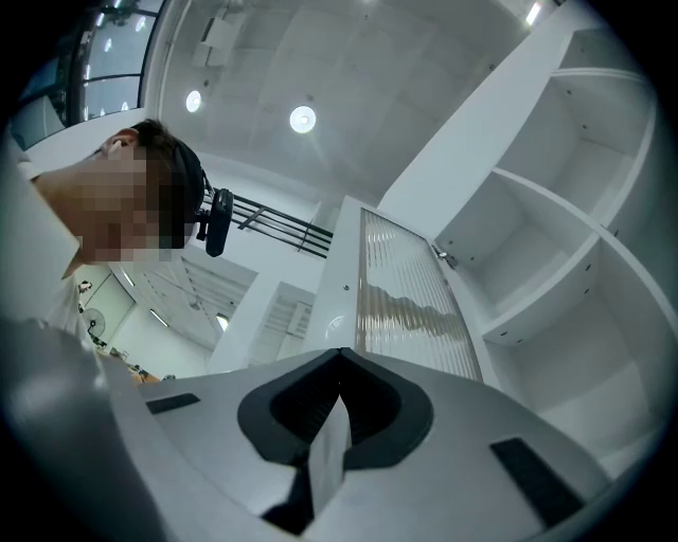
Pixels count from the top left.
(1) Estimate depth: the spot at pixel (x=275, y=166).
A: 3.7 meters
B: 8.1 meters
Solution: A
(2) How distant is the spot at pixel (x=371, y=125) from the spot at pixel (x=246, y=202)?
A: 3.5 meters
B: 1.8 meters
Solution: A
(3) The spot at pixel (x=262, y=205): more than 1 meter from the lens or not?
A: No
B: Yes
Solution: B
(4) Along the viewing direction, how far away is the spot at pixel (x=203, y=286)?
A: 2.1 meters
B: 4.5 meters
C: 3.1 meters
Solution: A
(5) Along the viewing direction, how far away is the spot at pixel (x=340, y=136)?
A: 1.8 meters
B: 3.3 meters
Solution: B
